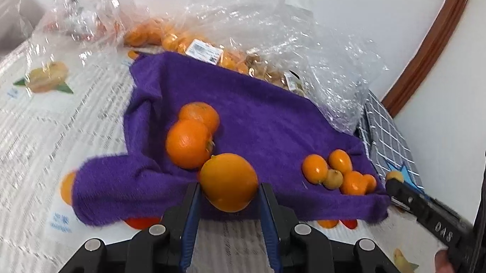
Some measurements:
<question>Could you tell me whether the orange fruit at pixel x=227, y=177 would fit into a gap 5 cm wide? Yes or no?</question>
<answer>yes</answer>
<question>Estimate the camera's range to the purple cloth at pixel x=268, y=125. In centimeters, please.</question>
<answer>Roughly 30.5 cm from the viewpoint.</answer>
